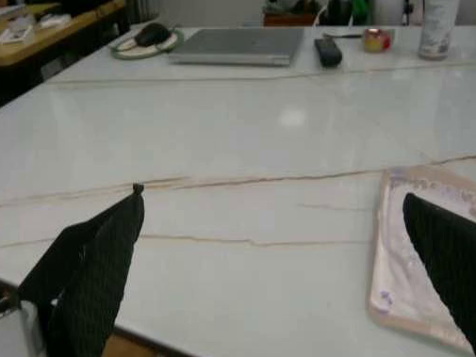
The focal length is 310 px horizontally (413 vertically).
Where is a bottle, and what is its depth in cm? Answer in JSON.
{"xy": [434, 32], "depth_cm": 58.2}
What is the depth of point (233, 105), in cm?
56.8
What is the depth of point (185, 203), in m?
0.396
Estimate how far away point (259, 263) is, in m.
0.319
